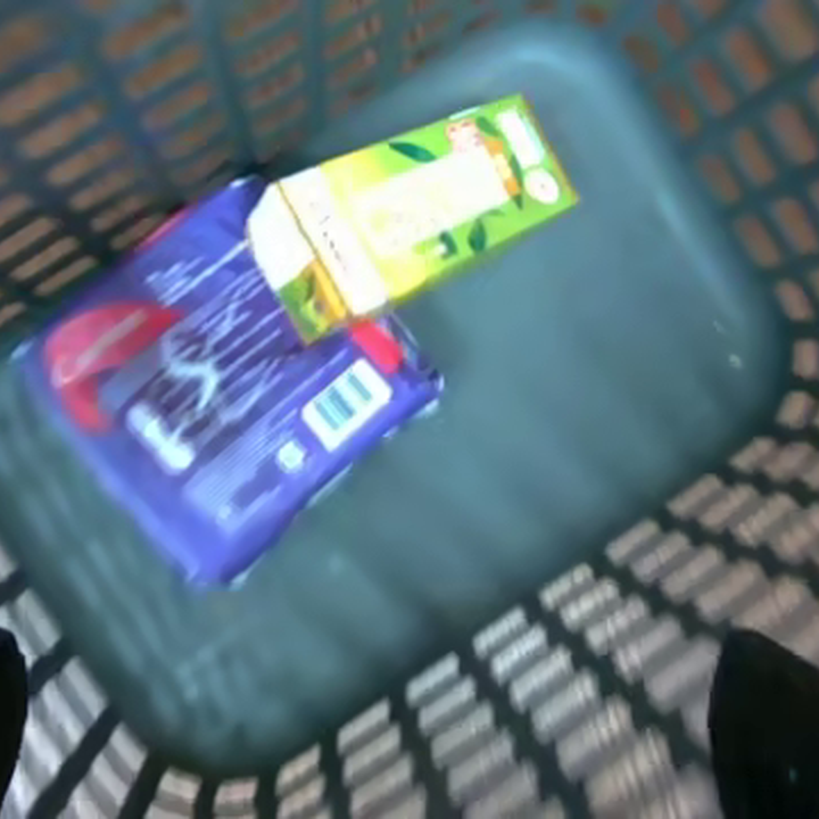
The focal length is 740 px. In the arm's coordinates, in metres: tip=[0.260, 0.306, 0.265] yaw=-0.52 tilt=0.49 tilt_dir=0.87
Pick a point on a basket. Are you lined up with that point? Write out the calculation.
Basket: pixel (749, 440)
Spot straight below the gripper: (302, 511)
Offset right in the picture ≈ 0.205 m
Offset up in the picture ≈ 0.030 m
Picture right, in the arm's axes = (cos(yaw), sin(yaw)) = (cos(-0.52), sin(-0.52)) = (0.868, -0.497)
Picture up, in the arm's axes = (-sin(yaw), cos(yaw)) = (0.497, 0.868)
Move = offset right × picture right + offset up × picture up = 0.205 × (0.868, -0.497) + 0.030 × (0.497, 0.868) = (0.193, -0.076) m
New position = tip + move = (0.260, 0.306) + (0.193, -0.076) = (0.453, 0.230) m
Length of the move = √(0.193² + (-0.076)²) = 0.207 m
Lined up (within 0.02 m)? 0.207 ≥ 0.02, so no
